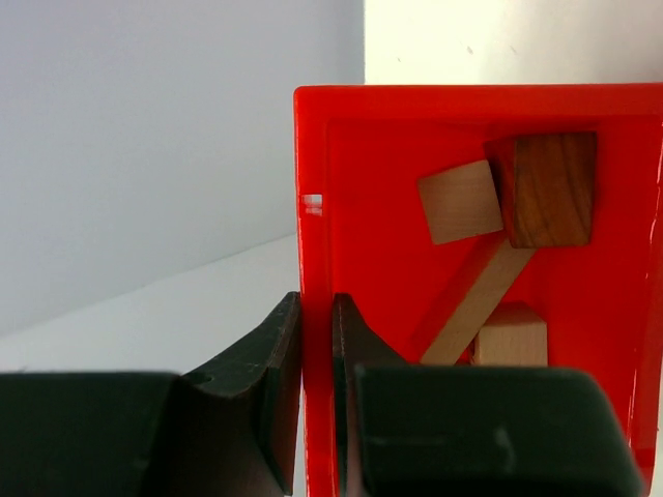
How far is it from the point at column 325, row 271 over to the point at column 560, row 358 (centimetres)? 11.7
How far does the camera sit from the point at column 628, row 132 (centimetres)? 13.5
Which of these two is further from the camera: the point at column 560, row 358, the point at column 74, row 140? point at column 74, row 140
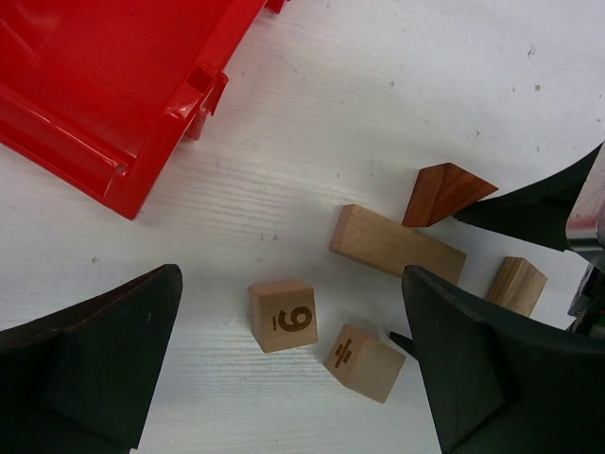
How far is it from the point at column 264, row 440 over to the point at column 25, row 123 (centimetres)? 19.9
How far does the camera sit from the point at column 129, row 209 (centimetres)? 15.9
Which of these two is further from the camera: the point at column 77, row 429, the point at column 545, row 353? point at column 77, row 429
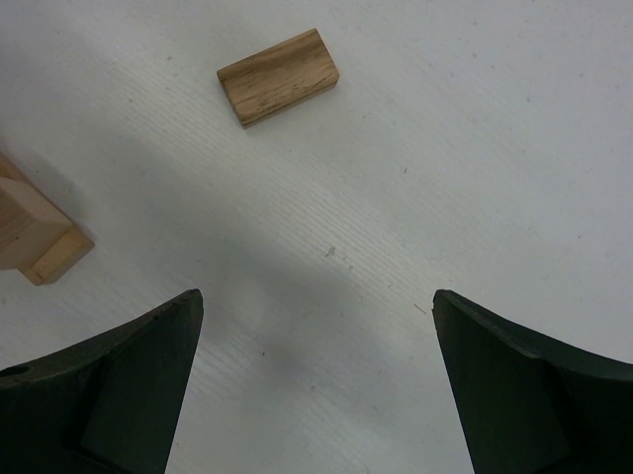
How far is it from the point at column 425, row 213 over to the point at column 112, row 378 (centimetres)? 18.6
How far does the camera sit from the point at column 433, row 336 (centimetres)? 22.9
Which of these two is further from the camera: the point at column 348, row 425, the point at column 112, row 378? point at column 348, row 425
